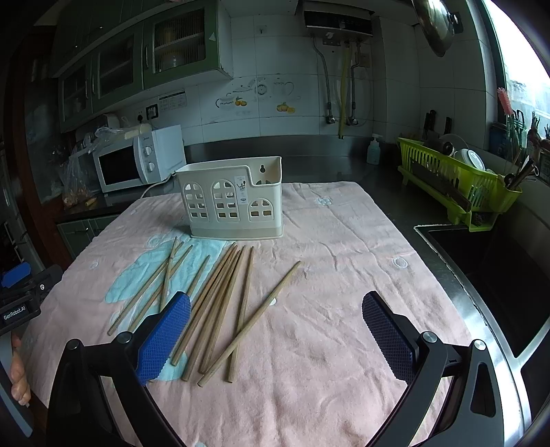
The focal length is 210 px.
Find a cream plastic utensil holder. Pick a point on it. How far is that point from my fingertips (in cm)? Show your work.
Where the fingertips would meet: pixel (276, 292), depth ≈ 12.9 cm
Cream plastic utensil holder: pixel (232, 199), depth ≈ 36.7 cm
Ahead = object depth − fingertip depth = 36.7 − 12.9 = 23.8 cm
Right of the fingertips ≈ -7.6 cm
Down from the fingertips ≈ -9.7 cm
Distance = √(ahead² + right² + down²) = √(23.8² + (-7.6)² + (-9.7)²) = 26.8 cm
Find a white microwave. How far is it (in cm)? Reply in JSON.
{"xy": [146, 159], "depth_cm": 78.4}
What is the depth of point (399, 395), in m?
0.143
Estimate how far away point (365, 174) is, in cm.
81.3
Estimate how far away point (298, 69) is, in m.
0.883
